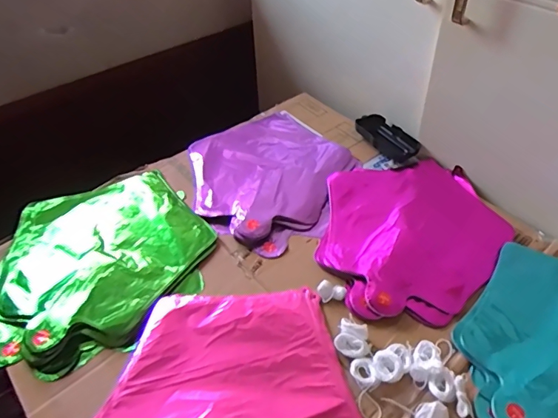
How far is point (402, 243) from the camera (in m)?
0.580
